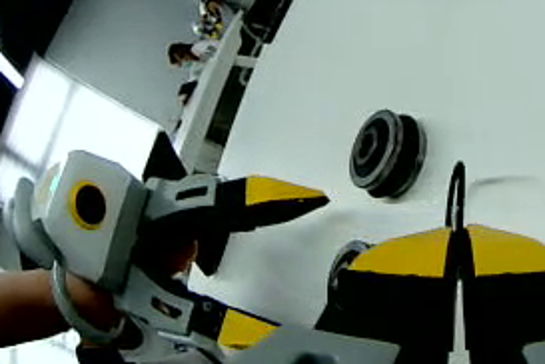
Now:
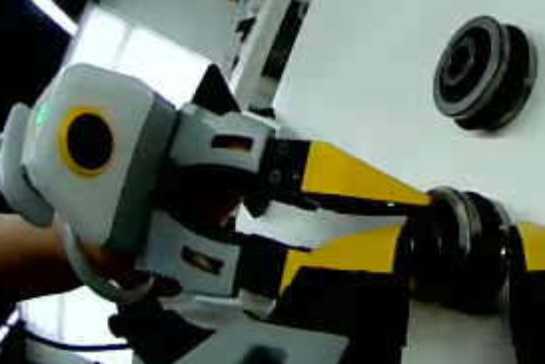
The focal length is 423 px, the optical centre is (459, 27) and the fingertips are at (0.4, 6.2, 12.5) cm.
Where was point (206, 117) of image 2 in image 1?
[168, 185]
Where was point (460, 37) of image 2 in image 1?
[367, 126]
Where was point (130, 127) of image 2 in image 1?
[117, 196]
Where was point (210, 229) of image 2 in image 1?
[172, 284]
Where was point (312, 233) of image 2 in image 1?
[249, 295]
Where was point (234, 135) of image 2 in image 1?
[192, 188]
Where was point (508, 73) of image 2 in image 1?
[401, 153]
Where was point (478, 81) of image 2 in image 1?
[379, 160]
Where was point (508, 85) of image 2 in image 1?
[402, 162]
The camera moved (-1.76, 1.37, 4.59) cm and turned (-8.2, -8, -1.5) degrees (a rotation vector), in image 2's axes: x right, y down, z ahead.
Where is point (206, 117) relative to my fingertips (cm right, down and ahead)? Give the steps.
Match in image 1: (168, 185)
Lens distortion: too large to triangulate
Estimated depth ≈ 16.3 cm
Right of the camera ≈ -11.4 cm
Down from the camera ≈ 4.0 cm
Offset = (right, down, depth) − fingertips = (-11.4, 4.0, 16.3) − (0.4, 6.2, 12.5) = (-11.8, -2.2, 3.8) cm
Between the fingers? no
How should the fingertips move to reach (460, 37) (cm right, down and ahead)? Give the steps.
Match in image 1: (367, 126)
Lens distortion: too large to triangulate
Estimated depth ≈ 17.1 cm
Right of the camera = (x − centre x) × depth ÷ focal length = (460 − 459) × 17.1 ÷ 423 = 0.0 cm
Down from the camera = (y − centre y) × depth ÷ focal length = (37 − 27) × 17.1 ÷ 423 = 0.4 cm
Offset = (right, down, depth) − fingertips = (0.0, 0.4, 17.1) − (0.4, 6.2, 12.5) = (-0.4, -5.8, 4.6) cm
Between the fingers? no
